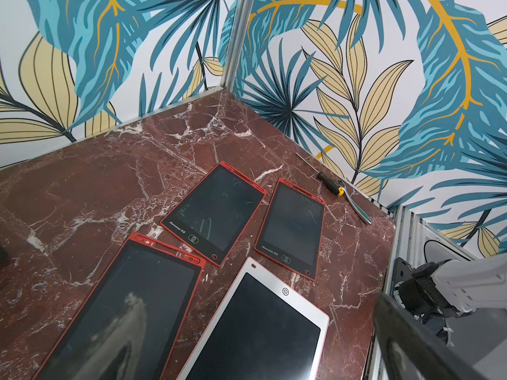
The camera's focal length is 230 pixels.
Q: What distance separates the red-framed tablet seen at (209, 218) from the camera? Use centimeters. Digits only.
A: 49.0
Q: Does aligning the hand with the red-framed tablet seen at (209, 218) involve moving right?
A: Nope
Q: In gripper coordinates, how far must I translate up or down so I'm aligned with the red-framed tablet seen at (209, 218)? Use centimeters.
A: 21.2 down
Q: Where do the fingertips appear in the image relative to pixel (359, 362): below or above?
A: Above
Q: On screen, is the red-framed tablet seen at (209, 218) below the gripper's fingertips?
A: Nope
